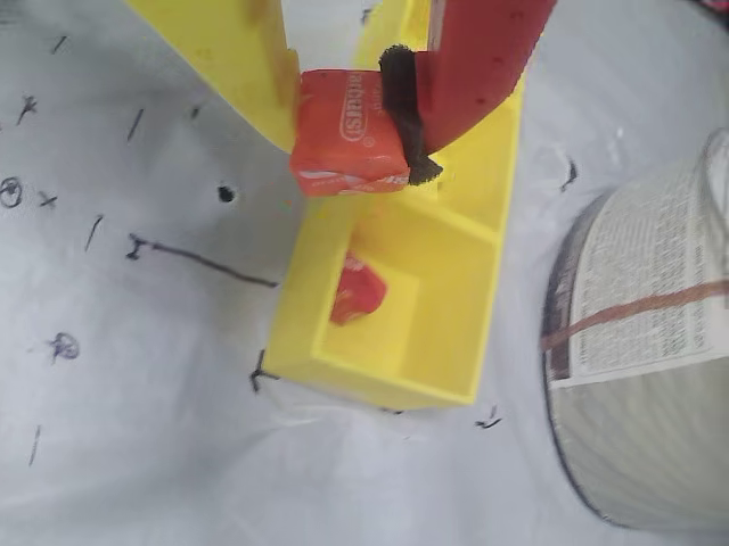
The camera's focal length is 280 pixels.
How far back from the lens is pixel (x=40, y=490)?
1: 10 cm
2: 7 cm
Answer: 1
